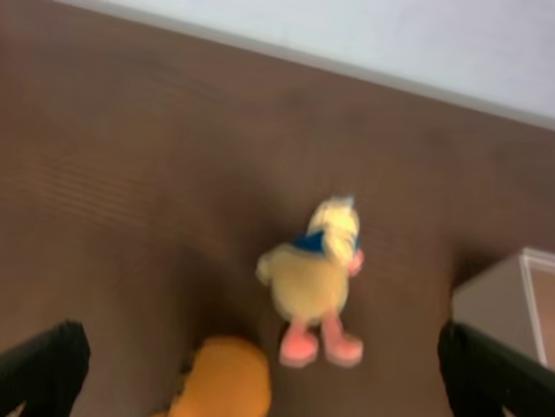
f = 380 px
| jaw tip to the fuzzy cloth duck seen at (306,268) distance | 212 mm |
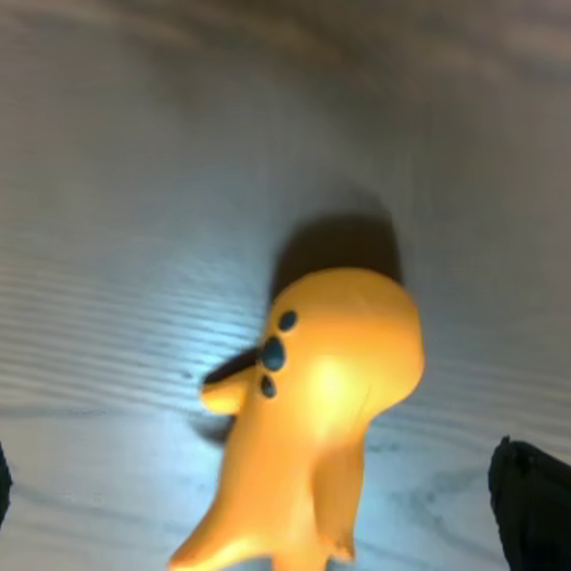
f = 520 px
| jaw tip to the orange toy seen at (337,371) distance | 98 mm |
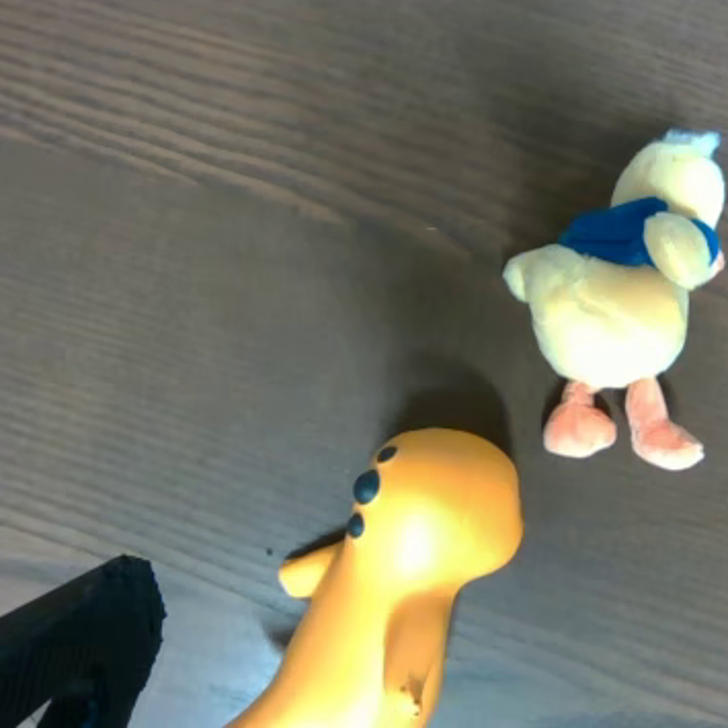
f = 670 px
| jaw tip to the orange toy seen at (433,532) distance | 150 mm |
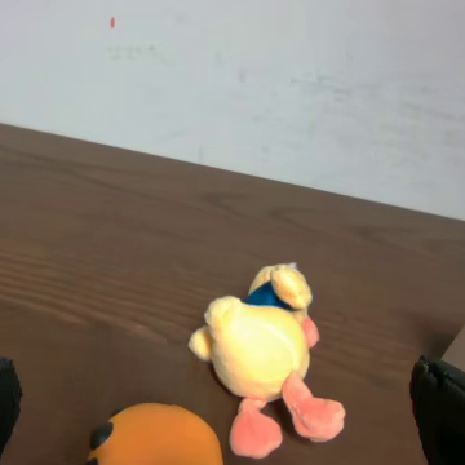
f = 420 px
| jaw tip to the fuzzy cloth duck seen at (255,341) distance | 171 mm |
